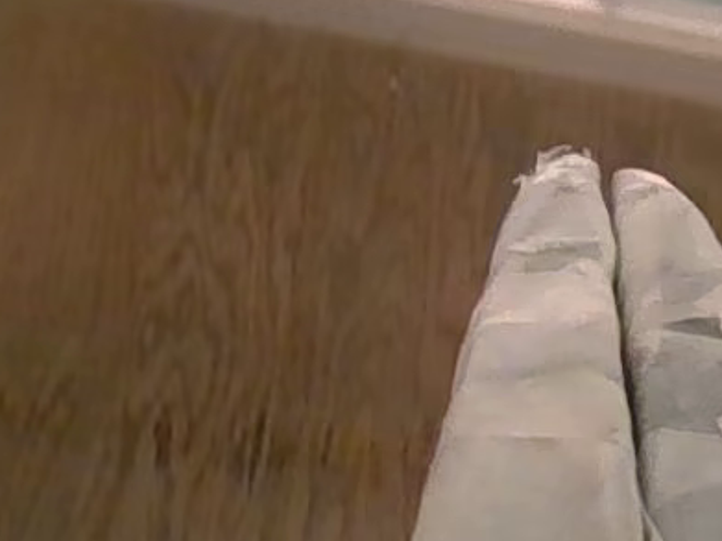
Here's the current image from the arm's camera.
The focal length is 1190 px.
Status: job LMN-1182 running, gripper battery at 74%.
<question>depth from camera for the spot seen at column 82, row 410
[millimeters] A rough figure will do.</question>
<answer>713 mm</answer>
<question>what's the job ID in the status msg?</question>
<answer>The job ID is LMN-1182.</answer>
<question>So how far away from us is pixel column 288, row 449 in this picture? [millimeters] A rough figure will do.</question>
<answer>699 mm</answer>
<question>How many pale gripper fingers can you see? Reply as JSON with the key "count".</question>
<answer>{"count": 2}</answer>
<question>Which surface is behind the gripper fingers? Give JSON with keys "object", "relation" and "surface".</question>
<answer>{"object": "gripper fingers", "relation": "in front of", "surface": "brown wood-grain surface"}</answer>
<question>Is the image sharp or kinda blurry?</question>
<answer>It's fairly blurry and low-detail, with the wood grain looking smeared.</answer>
